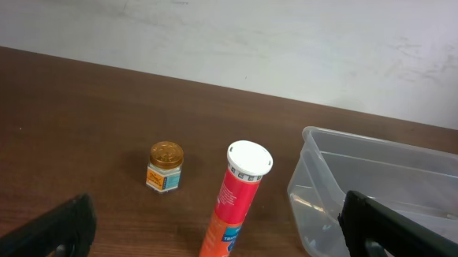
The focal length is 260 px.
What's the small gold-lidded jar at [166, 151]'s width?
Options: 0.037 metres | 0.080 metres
0.037 metres
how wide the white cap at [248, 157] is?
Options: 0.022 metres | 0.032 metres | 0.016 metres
0.032 metres
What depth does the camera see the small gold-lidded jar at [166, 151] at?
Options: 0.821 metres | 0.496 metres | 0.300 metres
0.300 metres
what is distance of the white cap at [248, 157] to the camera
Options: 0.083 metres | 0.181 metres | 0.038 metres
0.181 metres
